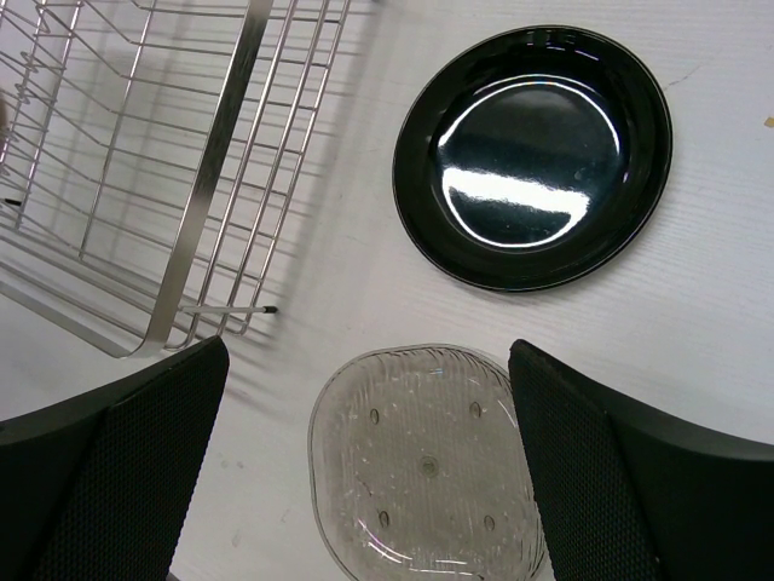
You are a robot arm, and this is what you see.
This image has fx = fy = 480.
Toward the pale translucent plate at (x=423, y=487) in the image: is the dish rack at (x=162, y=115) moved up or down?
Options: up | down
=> down
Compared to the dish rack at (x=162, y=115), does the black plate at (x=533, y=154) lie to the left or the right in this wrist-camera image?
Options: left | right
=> right
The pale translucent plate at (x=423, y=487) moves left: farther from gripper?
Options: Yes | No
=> No
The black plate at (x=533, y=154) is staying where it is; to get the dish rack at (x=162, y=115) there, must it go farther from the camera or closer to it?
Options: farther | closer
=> closer
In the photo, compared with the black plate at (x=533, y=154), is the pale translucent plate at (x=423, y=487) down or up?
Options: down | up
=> down
